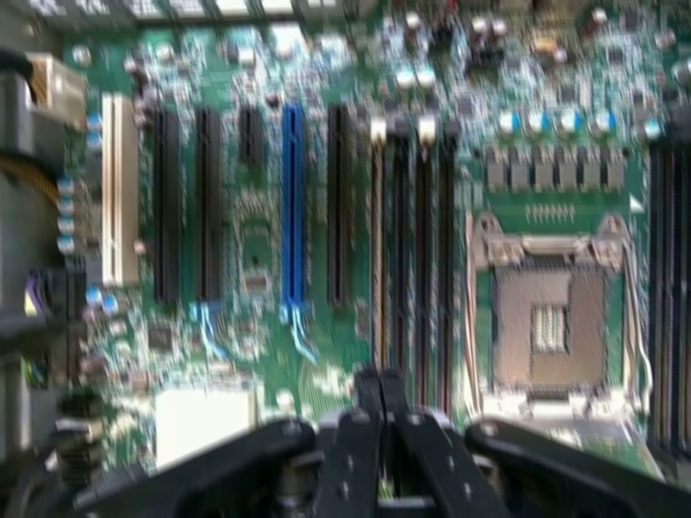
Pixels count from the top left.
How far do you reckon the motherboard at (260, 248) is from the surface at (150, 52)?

110 millimetres

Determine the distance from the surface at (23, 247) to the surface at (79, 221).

25 millimetres

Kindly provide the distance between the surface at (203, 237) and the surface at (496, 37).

158 millimetres

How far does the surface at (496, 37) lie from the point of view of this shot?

184 millimetres

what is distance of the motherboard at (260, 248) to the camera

202 millimetres

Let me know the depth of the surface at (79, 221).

202 millimetres

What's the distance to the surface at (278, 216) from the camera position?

201 millimetres

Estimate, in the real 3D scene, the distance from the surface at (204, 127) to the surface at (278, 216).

52 millimetres

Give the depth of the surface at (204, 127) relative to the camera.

193 millimetres

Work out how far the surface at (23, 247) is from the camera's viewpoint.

191 millimetres

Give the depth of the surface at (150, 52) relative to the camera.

204 millimetres

